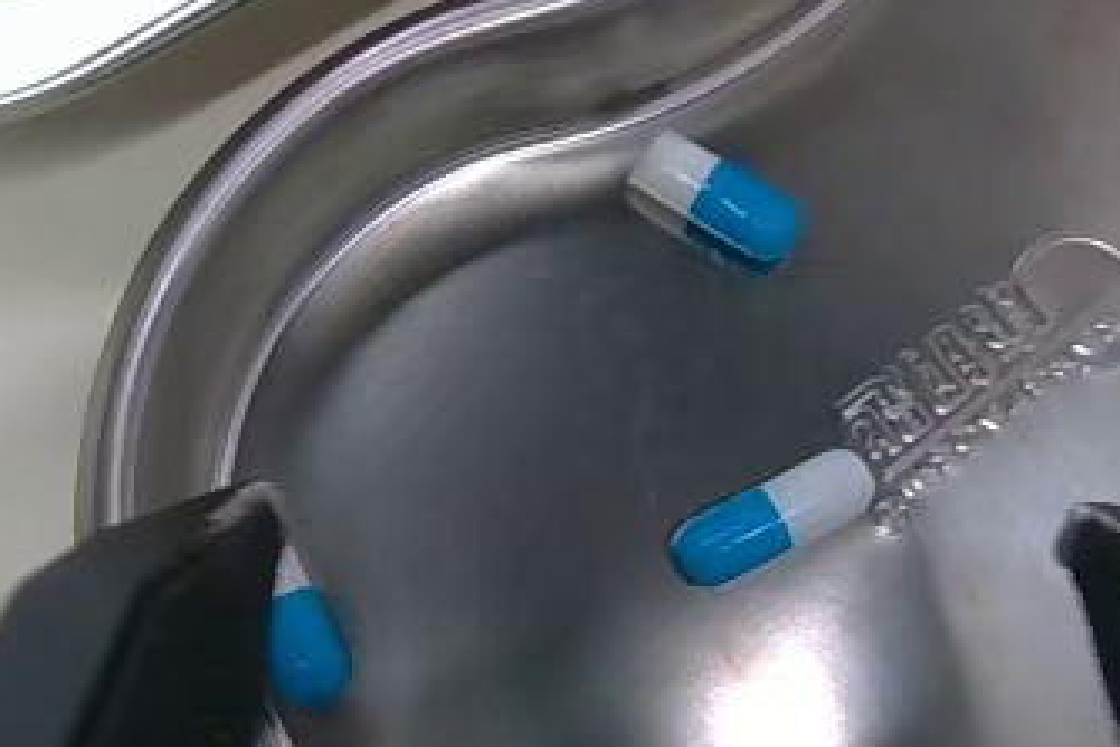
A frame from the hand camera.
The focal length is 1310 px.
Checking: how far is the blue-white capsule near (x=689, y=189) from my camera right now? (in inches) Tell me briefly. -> It's roughly 5.4 inches from the lens.
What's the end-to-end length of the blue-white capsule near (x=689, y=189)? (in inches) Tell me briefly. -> Looks like 0.7 inches.
